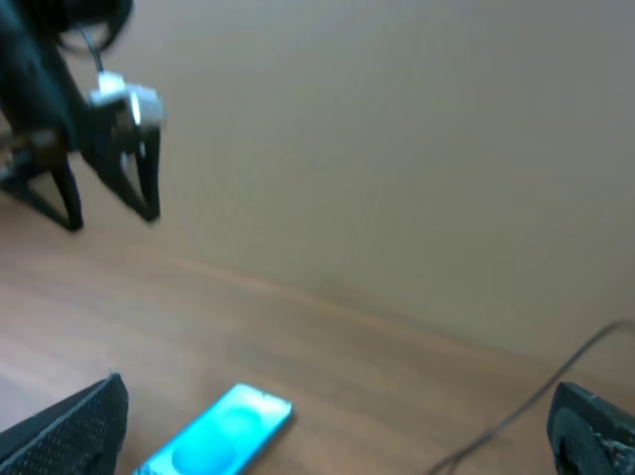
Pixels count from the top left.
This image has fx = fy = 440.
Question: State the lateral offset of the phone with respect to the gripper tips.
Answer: Left 4.4 inches.

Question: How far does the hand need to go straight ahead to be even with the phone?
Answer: ~6.9 inches.

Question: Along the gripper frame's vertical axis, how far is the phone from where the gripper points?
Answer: Down 9.2 inches.

